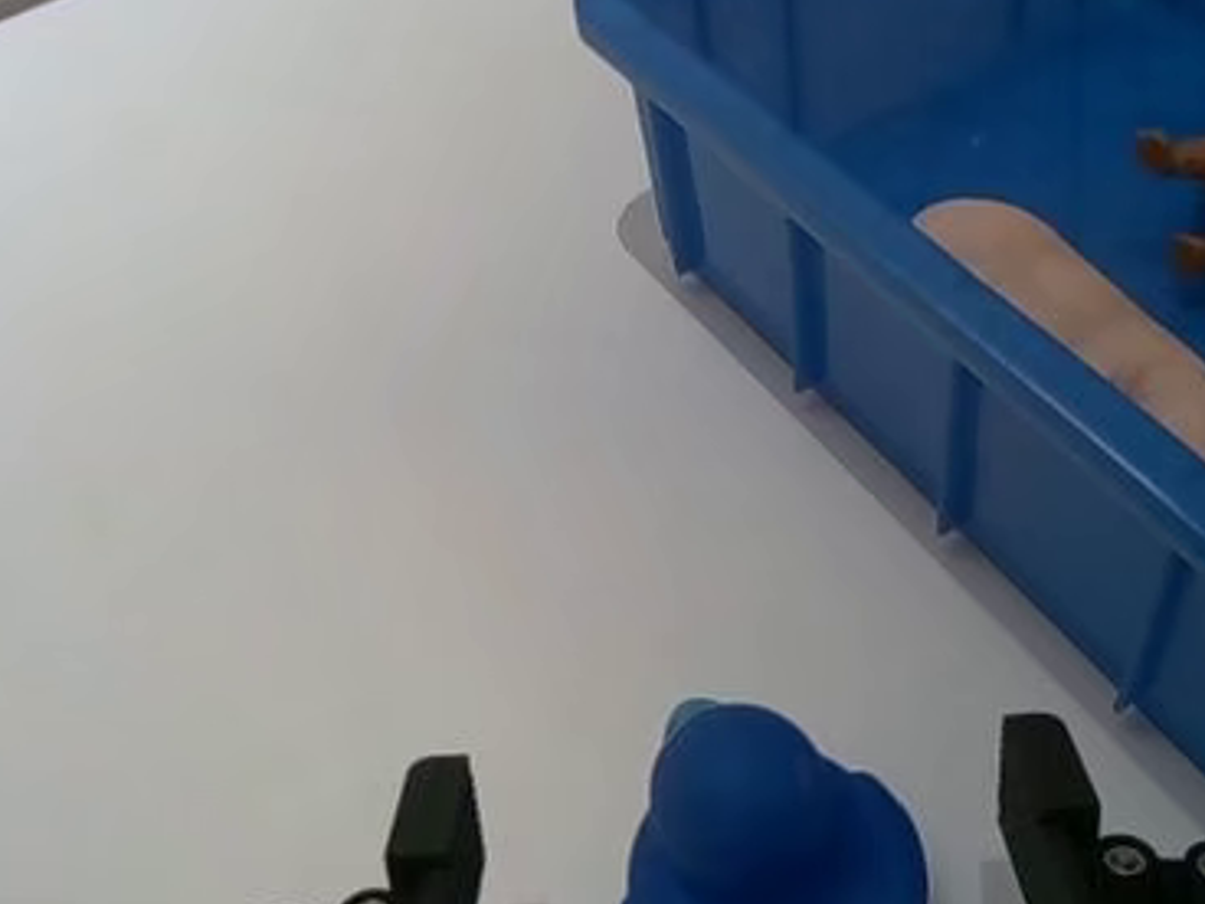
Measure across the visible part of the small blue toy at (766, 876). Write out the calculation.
Actual size ≈ 4.3 cm
Edge pixels: (629, 859), (928, 897)
Size in pixels = √((928 - 629)² + (897 - 859)²) = 301 px
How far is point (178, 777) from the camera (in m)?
0.232
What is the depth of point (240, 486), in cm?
27.6
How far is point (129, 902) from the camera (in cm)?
21.7
